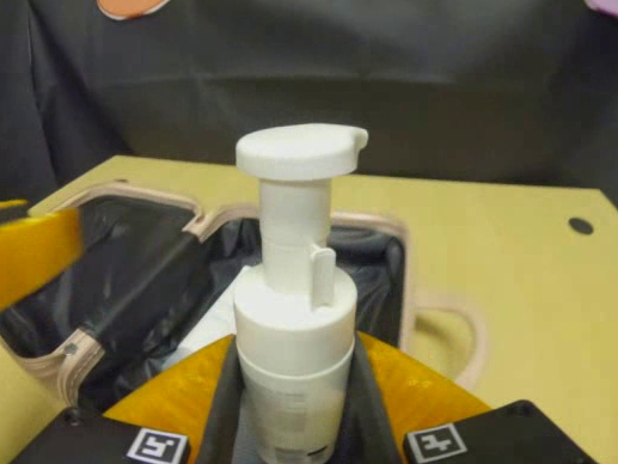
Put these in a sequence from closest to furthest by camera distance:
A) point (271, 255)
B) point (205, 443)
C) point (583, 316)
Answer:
point (205, 443)
point (271, 255)
point (583, 316)

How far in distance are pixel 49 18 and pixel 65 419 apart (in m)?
0.783

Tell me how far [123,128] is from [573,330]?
2.635 feet

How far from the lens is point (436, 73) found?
613mm

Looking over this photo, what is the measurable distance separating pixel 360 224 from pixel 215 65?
0.439m

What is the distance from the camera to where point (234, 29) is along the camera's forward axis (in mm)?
580

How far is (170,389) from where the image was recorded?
0.106 m

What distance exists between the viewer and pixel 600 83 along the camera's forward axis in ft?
1.853

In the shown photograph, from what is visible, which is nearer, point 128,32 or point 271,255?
point 271,255

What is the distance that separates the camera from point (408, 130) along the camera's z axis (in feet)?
2.234

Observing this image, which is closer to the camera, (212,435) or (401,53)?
(212,435)

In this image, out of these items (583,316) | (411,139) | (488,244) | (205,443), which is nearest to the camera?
(205,443)

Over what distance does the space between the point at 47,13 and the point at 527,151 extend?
0.989 m

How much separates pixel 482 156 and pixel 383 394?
0.711m

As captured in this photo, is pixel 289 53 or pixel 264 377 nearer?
pixel 264 377

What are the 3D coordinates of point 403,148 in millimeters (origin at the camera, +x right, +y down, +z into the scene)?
(178, -174, 704)

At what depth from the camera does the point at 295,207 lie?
0.097m

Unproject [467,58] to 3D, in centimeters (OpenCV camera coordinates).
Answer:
(28.7, -33.9, 58.9)

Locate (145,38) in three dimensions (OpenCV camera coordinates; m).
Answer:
(-0.287, -0.381, 0.568)

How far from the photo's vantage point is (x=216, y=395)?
10.5 centimetres

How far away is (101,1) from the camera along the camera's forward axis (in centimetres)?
50.9

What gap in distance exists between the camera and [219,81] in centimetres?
63.3

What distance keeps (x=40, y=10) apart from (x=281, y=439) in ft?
2.709
